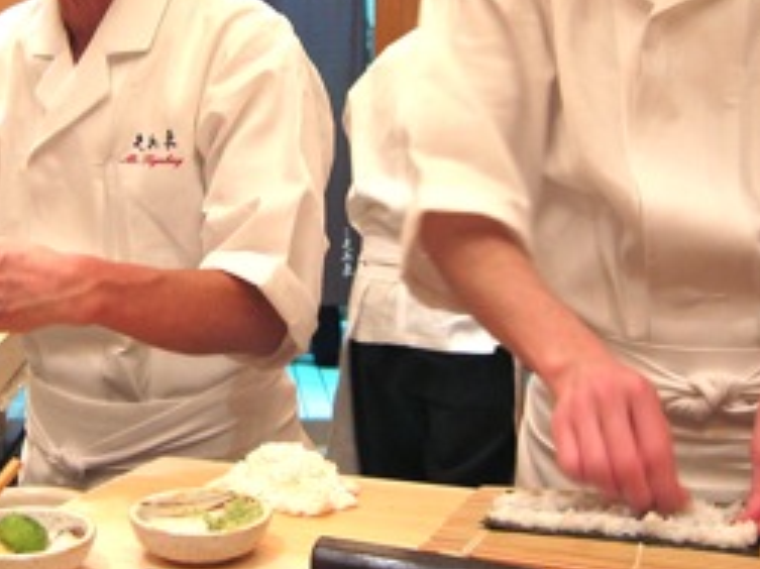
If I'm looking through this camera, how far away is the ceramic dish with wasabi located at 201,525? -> 48.1 inches
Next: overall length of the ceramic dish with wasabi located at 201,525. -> 3.7 inches
